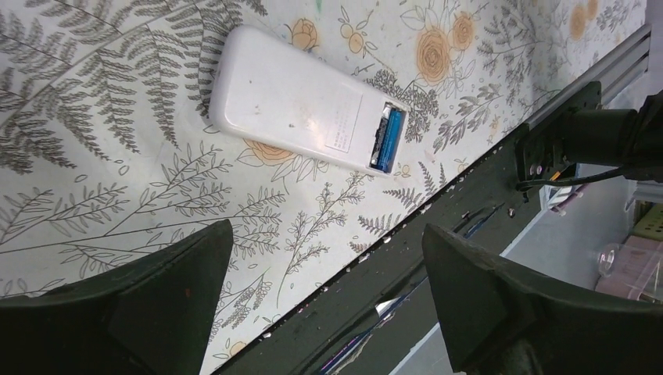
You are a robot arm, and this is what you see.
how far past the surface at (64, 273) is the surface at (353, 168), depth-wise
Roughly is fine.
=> 7 cm
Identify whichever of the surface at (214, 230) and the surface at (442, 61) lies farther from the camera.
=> The surface at (442, 61)
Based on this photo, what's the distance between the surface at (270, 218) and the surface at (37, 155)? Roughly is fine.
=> 11 cm
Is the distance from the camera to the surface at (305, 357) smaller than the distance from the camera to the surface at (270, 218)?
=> No
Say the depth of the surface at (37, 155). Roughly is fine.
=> 14 cm
